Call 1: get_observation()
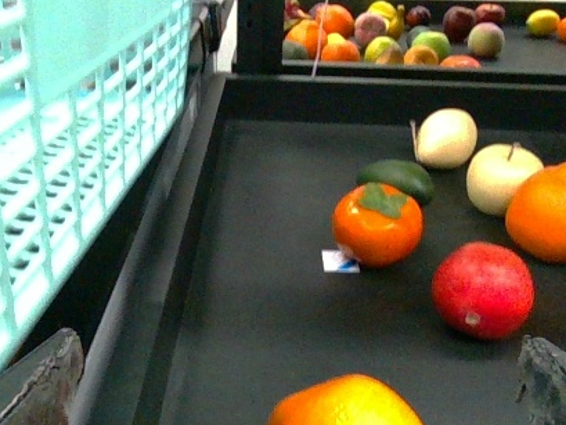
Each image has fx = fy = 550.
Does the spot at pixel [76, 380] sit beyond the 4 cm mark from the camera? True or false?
True.

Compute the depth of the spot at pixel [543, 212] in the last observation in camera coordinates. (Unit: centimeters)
About 58.4 cm.

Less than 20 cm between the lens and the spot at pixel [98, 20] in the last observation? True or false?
False.

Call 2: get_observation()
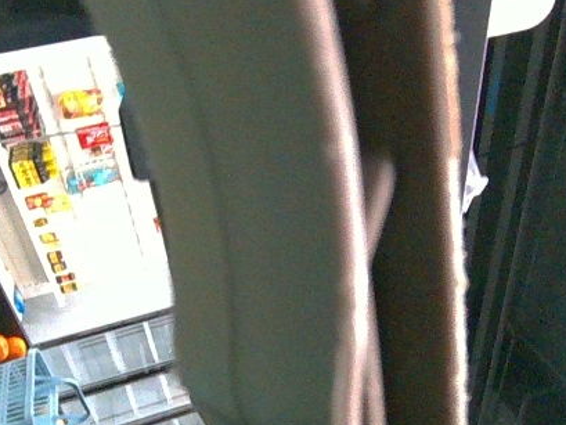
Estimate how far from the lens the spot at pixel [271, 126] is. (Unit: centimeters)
About 5.3 cm.

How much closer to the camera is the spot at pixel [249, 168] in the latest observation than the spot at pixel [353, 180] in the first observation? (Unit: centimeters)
70.5 cm.

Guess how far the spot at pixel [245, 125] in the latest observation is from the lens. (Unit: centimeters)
About 5.3 cm.

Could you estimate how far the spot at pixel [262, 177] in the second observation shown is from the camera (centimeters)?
About 5.5 cm.

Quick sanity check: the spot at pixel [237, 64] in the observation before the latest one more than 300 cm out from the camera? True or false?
False.

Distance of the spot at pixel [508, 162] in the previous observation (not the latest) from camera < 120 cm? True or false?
True.

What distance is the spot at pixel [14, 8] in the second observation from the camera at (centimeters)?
About 51.8 cm.

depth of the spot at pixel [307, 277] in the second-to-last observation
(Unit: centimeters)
About 58.0 cm.

